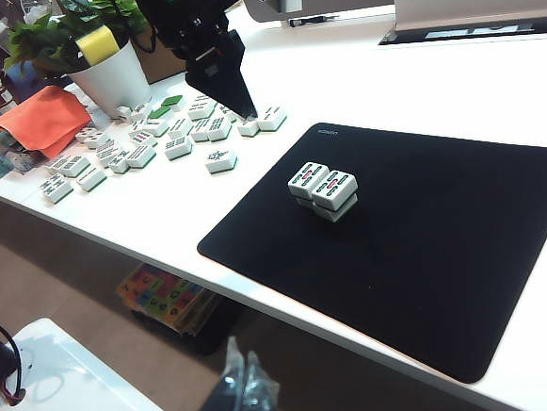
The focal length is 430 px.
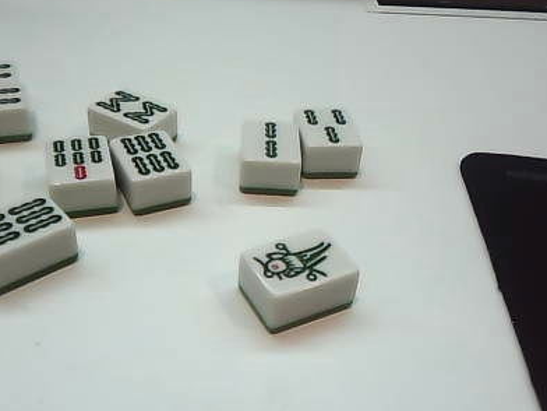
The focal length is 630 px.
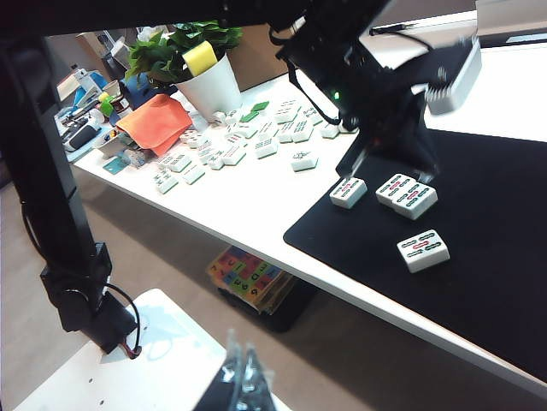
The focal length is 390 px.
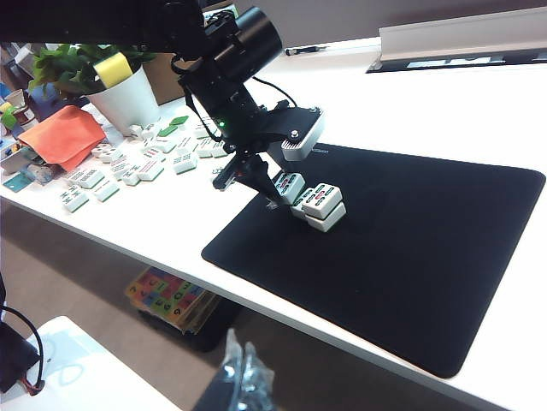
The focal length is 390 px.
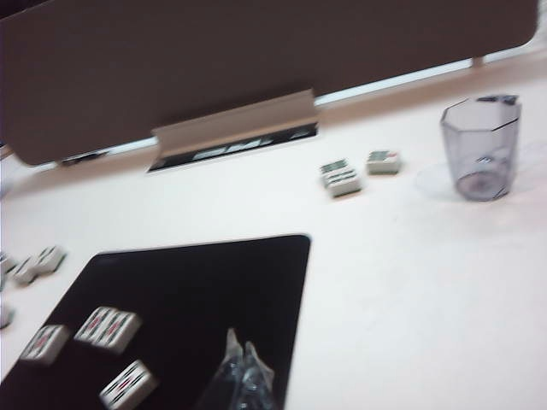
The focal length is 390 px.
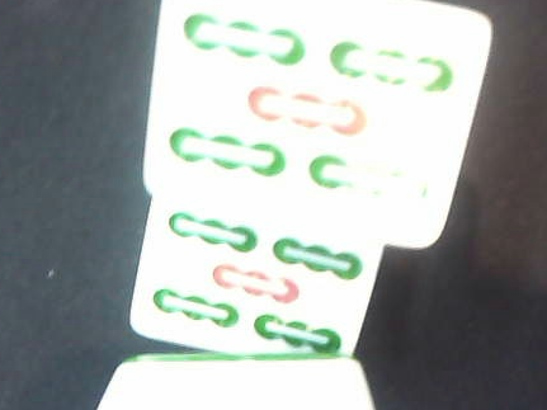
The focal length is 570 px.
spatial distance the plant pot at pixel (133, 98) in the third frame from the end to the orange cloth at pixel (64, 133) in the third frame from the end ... 19cm
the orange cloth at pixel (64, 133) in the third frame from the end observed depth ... 94cm
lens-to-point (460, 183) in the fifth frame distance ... 47cm
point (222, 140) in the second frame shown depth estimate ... 39cm
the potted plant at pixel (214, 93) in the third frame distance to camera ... 96cm
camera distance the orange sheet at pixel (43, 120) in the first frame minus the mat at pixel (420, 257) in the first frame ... 52cm
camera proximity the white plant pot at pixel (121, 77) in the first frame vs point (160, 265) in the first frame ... Point (160, 265) in the first frame
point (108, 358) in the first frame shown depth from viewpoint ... 149cm
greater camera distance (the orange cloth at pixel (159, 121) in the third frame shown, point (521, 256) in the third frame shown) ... The orange cloth at pixel (159, 121) in the third frame shown
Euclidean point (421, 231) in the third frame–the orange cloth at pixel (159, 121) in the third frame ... 76cm
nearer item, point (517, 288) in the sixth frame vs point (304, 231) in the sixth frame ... Point (304, 231) in the sixth frame
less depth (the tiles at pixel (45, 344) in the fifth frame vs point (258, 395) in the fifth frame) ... Point (258, 395) in the fifth frame
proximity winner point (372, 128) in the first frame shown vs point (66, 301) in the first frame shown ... Point (372, 128) in the first frame shown
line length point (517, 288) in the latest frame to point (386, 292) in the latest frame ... 3cm
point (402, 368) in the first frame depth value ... 37cm
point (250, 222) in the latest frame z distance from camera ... 11cm
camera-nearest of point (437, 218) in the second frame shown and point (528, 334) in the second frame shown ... Point (528, 334) in the second frame shown
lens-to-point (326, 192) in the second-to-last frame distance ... 58cm
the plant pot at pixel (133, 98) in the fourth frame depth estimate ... 93cm
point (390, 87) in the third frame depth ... 37cm
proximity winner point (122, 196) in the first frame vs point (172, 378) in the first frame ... Point (122, 196) in the first frame
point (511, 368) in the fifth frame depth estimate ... 31cm
